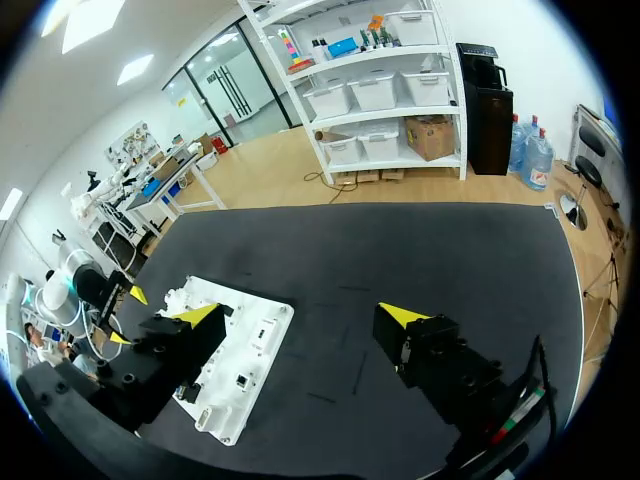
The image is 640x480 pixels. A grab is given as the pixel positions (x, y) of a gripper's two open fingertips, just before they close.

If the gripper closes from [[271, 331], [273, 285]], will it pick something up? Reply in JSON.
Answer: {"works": false, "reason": "finger_hits_object"}

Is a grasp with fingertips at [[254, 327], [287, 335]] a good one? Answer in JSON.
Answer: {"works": true}

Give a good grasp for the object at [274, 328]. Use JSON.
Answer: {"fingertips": [[264, 364], [267, 314]]}

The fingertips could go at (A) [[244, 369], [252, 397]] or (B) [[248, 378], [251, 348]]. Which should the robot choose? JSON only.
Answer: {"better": "A", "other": "finger_hits_object"}

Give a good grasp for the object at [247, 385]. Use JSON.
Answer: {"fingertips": [[246, 397], [249, 368]]}

